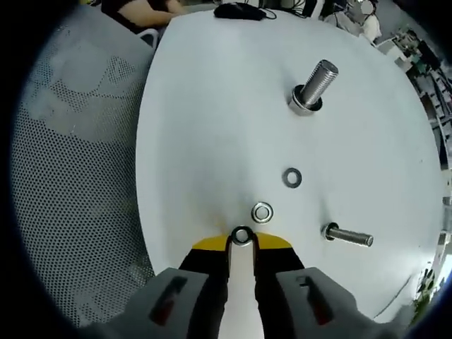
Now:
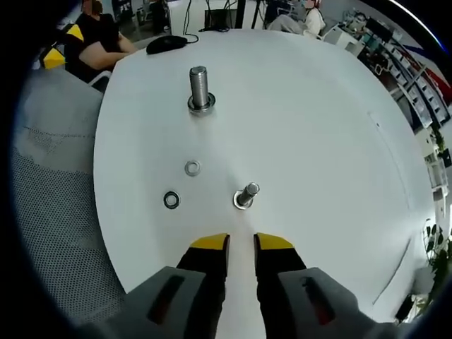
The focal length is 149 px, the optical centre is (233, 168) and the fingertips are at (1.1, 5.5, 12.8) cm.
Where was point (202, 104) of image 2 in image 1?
[308, 102]
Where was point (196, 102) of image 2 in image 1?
[304, 98]
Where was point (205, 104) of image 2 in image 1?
[313, 104]
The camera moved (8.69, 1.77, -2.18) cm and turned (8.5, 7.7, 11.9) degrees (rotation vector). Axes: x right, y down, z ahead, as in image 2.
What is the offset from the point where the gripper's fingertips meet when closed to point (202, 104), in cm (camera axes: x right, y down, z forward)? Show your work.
Match in image 1: (308, 102)
Lens distortion: too large to triangulate
Depth ≈ 17.2 cm
Right of the camera ≈ -3.9 cm
Down from the camera ≈ -8.1 cm
From the fingertips = (right, down, depth) − fingertips = (-3.9, -8.1, 17.2) − (1.1, 5.5, 12.8) = (-5.0, -13.6, 4.4) cm
Would closing now pinch that exact spot? no
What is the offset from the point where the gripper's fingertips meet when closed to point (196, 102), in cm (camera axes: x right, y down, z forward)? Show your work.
Match in image 1: (304, 98)
Lens distortion: too large to triangulate
Depth ≈ 17.0 cm
Right of the camera ≈ -4.6 cm
Down from the camera ≈ -8.2 cm
From the fingertips = (right, down, depth) − fingertips = (-4.6, -8.2, 17.0) − (1.1, 5.5, 12.8) = (-5.7, -13.7, 4.2) cm
Would closing now pinch that exact spot? no
